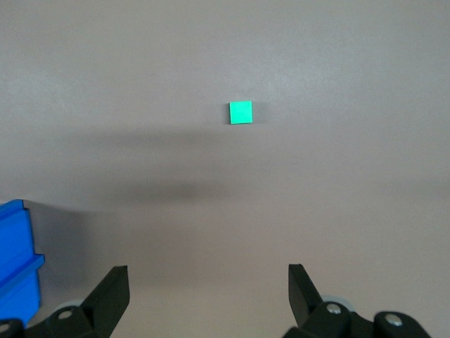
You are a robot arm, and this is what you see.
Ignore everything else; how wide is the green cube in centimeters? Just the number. 3.5
